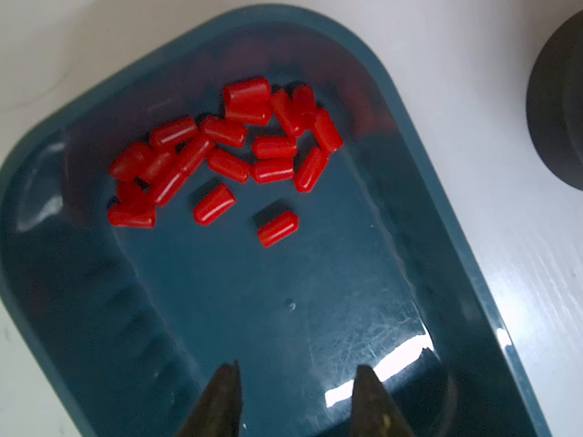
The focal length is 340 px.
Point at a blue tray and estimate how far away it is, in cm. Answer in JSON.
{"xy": [135, 307], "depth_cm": 18.2}
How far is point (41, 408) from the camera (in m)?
0.20
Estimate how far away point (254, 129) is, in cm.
18.0
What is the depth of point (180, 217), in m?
0.19
